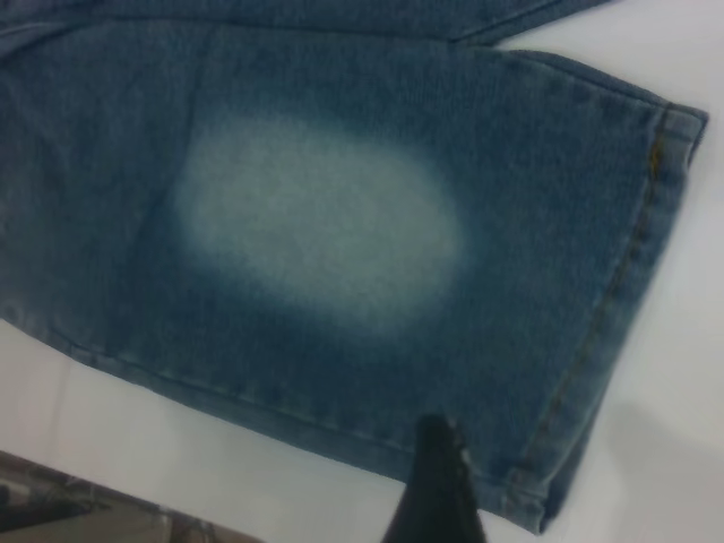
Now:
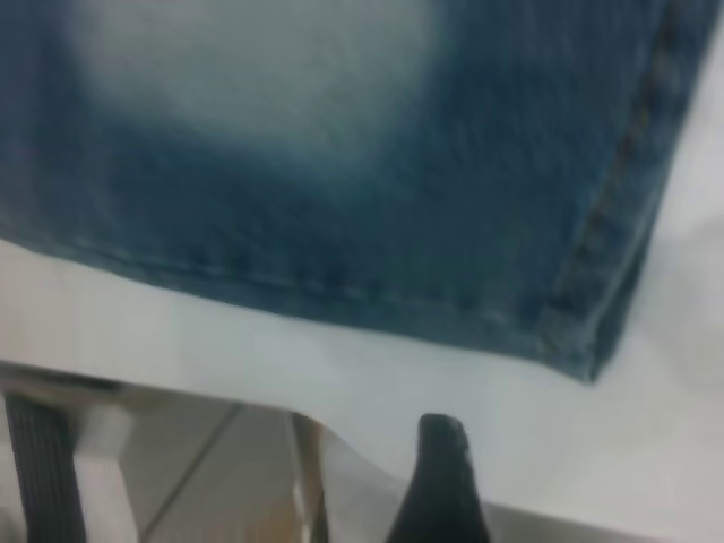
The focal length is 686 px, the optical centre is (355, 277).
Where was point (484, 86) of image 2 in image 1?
[489, 298]
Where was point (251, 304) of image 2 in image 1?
[271, 432]
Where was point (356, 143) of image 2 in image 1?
[388, 320]
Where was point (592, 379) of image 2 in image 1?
[541, 531]
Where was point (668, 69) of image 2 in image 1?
[614, 311]
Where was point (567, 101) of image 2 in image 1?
[545, 319]
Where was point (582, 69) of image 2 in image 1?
[557, 300]
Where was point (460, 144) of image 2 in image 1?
[466, 334]
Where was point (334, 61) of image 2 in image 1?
[383, 261]
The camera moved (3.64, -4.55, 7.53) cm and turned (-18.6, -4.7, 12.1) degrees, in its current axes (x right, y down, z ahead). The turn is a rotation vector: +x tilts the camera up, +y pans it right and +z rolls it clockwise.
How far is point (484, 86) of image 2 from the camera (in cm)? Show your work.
Same point in image 1: (489, 298)
Lens distortion: small
Corrected for the turn = (489, 298) rotated by (18.6, 4.7, -12.1) degrees = (534, 31)
Parallax in y = 31 − 86 = -55 px
Pixels from centre = 31 − 277 = -246 px
Depth = (focal length × move down − pixels from centre × move ahead) / parallax = (686 × (-4.55) − (-246) × 7.53) / (-55) = (-3121.3 − (-1852.38)) / (-55) = -1268.92 / (-55) = 23.1 cm
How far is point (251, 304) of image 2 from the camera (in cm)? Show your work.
Same point in image 1: (271, 432)
Lens distortion: small
Corrected for the turn = (271, 432) rotated by (18.6, 4.7, -12.1) degrees = (339, 216)
Parallax in x = 339 − 251 = 88 px
Pixels from centre = 339 − 355 = -16 px
Depth = (focal length × move right − pixels from centre × move ahead) / parallax = (686 × 3.64 − (-16) × 7.53) / 88 = (2497.04 − (-120.48)) / 88 = 2617.52 / 88 = 29.7 cm
